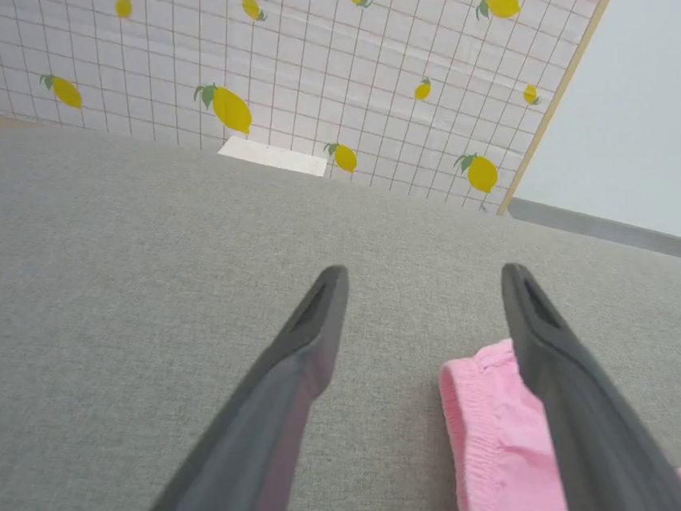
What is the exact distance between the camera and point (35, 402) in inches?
8.13

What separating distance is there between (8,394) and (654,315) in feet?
1.56

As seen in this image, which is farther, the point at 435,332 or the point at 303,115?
the point at 303,115

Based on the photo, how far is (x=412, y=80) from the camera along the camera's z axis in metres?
0.80

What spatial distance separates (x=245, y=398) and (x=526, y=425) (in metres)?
0.18

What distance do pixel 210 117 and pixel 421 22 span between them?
48.8 cm

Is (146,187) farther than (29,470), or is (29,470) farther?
(146,187)

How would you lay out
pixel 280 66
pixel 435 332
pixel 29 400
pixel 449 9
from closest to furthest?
pixel 29 400
pixel 435 332
pixel 449 9
pixel 280 66

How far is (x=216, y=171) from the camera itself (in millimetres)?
403

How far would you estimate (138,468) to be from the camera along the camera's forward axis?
190mm

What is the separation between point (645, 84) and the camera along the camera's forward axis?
89.5 cm

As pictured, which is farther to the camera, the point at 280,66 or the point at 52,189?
the point at 280,66

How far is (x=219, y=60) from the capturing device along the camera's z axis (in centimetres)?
82.4

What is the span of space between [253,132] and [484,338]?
2.559 feet

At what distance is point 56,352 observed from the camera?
228mm

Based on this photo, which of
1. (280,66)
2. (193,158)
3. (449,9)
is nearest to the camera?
(193,158)

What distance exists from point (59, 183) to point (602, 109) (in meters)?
1.15

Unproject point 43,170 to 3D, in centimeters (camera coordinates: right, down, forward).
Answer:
(-24.6, -7.2, 36.3)

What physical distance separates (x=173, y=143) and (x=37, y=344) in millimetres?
805

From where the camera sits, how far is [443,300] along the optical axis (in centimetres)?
30.0

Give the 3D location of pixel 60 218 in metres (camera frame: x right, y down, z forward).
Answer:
(-0.199, -0.027, 0.312)

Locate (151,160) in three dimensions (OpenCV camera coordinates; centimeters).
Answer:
(-17.6, -9.0, 40.0)

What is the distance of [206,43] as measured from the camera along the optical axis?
806mm
